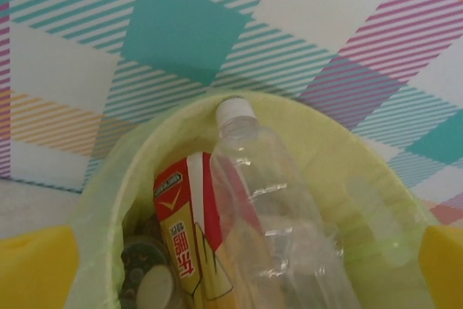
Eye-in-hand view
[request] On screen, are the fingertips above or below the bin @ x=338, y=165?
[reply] The fingertips appear below the bin @ x=338, y=165 in the shot.
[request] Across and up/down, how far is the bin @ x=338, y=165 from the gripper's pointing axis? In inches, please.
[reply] The alignment correction needed for the bin @ x=338, y=165 in the tool frame is 3.6 in right and 4.8 in down.
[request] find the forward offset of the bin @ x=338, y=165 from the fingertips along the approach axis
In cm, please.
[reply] 21.2 cm.
